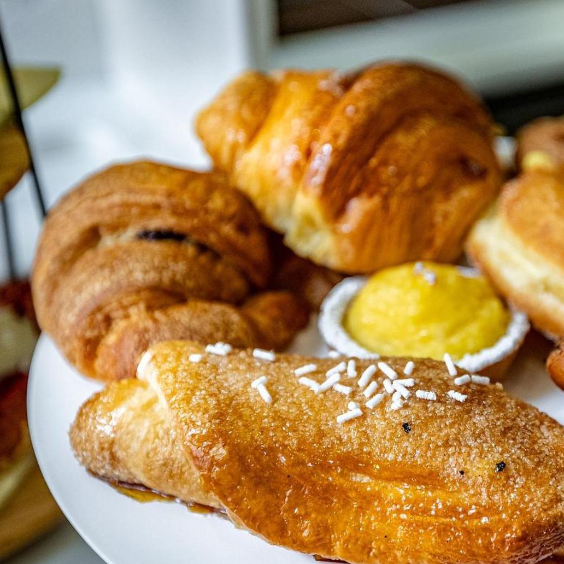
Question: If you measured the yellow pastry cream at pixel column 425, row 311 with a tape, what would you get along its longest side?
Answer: 4.5 cm

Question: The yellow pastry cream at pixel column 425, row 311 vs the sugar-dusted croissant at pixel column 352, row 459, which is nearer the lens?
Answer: the sugar-dusted croissant

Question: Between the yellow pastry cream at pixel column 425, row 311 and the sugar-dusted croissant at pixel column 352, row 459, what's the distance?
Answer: 6.9 cm

